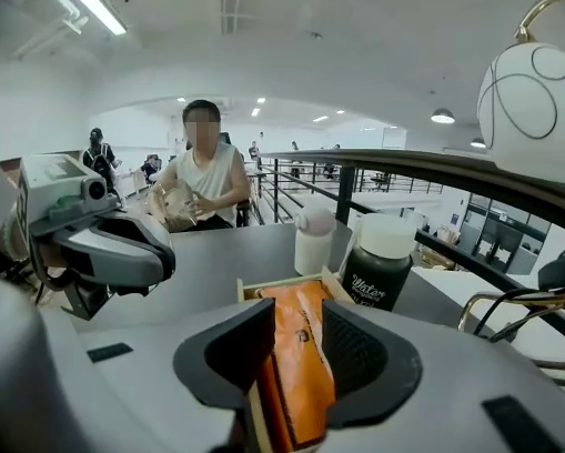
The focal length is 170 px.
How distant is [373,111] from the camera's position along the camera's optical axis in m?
3.22

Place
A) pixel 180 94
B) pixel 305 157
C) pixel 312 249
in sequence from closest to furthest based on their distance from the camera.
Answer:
pixel 312 249 < pixel 305 157 < pixel 180 94

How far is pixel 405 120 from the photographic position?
332.8 cm

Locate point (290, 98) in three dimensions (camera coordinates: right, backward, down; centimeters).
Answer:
(12.3, -301.7, -269.7)

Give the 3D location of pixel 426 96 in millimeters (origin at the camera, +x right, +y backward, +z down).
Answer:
(3548, -2658, -3280)

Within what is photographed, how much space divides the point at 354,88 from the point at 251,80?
218.2 centimetres

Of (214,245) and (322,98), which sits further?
(322,98)

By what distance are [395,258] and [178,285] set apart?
0.36 meters

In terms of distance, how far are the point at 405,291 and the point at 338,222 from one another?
350 millimetres

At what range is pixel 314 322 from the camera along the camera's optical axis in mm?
156

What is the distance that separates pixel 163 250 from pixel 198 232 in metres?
0.44

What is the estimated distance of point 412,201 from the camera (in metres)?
4.60

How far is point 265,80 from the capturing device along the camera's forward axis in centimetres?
270.0

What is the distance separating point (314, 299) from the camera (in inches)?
7.25

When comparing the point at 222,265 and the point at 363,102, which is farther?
the point at 363,102

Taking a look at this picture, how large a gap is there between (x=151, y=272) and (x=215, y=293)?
0.21 metres

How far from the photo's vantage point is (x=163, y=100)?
2620 millimetres

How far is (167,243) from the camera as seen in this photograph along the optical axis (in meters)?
0.12

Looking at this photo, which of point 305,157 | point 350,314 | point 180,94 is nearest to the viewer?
point 350,314

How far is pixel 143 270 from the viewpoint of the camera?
94 millimetres

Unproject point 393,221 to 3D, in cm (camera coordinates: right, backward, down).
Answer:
(13.8, -18.4, -0.6)

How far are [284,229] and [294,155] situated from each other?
0.95 metres

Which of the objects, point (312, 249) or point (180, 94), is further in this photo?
point (180, 94)
